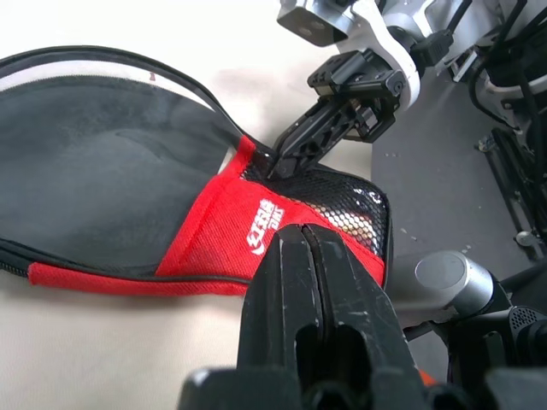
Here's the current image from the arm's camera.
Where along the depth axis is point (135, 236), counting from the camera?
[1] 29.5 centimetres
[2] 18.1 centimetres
2
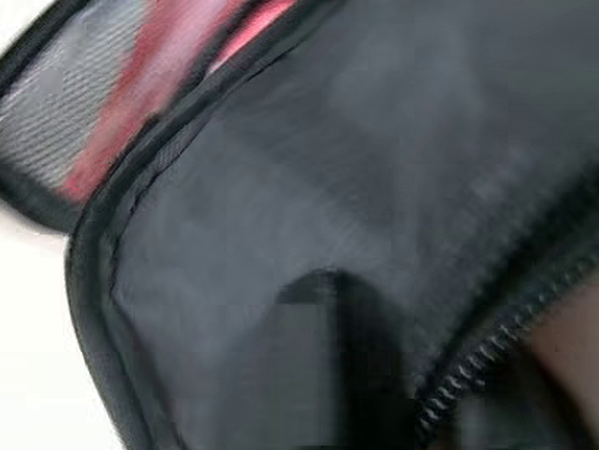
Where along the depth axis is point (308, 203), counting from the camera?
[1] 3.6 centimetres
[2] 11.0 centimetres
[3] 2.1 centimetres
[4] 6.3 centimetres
2
